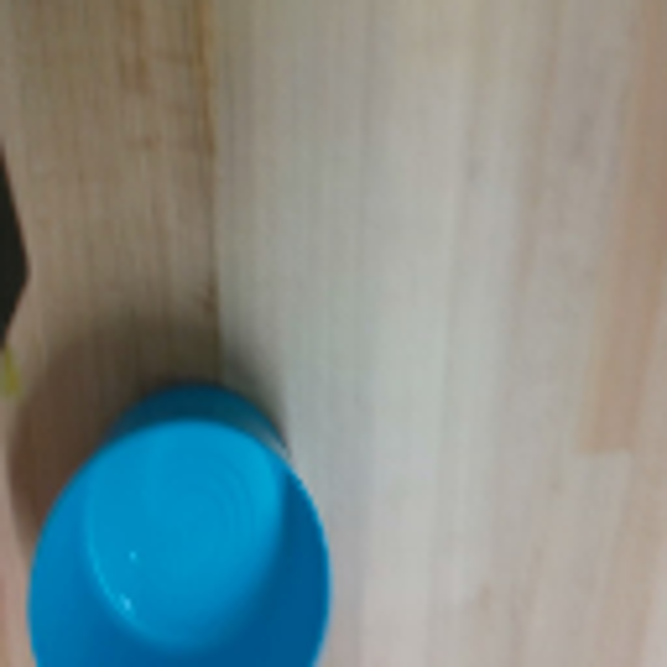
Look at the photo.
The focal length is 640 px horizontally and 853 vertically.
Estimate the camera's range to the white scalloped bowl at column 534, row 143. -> no white scalloped bowl in this image
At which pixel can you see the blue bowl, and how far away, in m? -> column 184, row 539, 0.311 m
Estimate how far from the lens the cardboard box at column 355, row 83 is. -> not in view
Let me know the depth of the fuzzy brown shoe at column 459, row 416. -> not in the image
